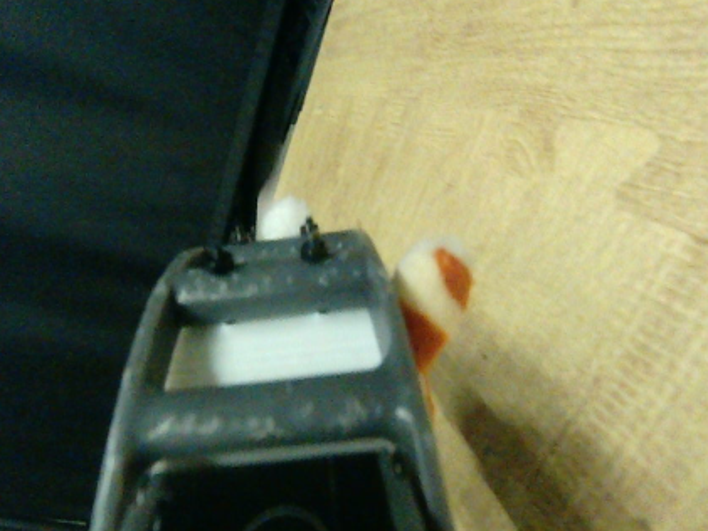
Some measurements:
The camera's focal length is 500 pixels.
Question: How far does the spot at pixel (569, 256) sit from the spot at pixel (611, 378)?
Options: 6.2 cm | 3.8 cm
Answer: 3.8 cm

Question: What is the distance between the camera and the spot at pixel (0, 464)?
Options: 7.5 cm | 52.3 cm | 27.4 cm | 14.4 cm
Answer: 52.3 cm

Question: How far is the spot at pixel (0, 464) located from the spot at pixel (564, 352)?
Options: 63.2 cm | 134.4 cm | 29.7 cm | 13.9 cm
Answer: 63.2 cm

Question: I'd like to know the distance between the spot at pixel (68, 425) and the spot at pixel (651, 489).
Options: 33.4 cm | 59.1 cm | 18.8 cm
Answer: 59.1 cm

